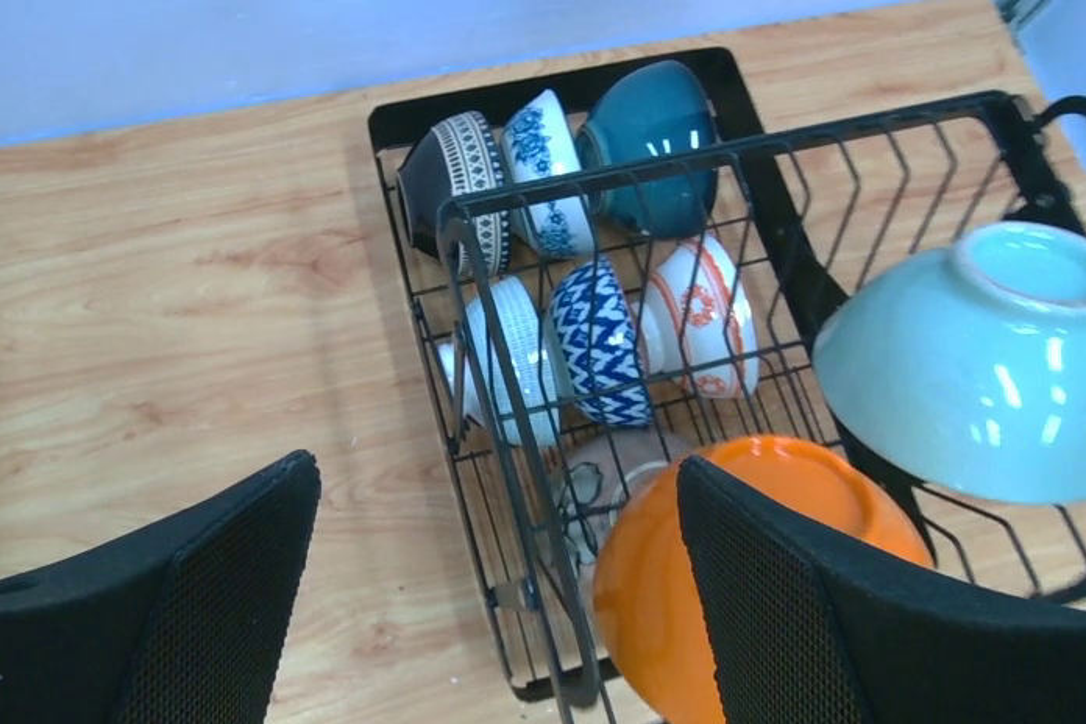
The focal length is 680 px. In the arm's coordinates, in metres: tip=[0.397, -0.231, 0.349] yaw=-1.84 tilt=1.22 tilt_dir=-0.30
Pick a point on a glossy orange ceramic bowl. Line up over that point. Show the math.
Glossy orange ceramic bowl: pixel (645, 592)
Where the gripper would land: (459, 574)
Offset right in the picture: about 0.054 m
Offset up in the picture: about -0.022 m
Picture right, in the arm's axes = (cos(yaw), sin(yaw)) = (cos(-1.84), sin(-1.84)) = (-0.266, -0.964)
Picture up, in the arm's axes = (-sin(yaw), cos(yaw)) = (0.964, -0.266)
Move = offset right * picture right + offset up * picture up = 0.054 * (-0.266, -0.964) + (-0.022) * (0.964, -0.266) = (-0.036, -0.046) m
Goal = tip + move = (0.397, -0.231) + (-0.036, -0.046) = (0.361, -0.277) m
Distance to move = sqrt((-0.036)^2 + (-0.046)^2) = 0.058 m
Lined up before the move (within 0.02 m)? 0.058 >= 0.02, so no
